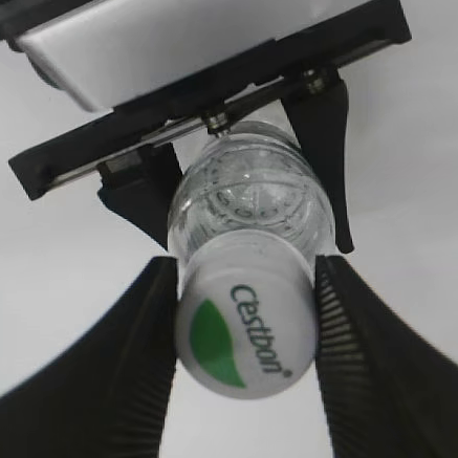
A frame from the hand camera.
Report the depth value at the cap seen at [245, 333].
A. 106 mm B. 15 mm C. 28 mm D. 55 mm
A
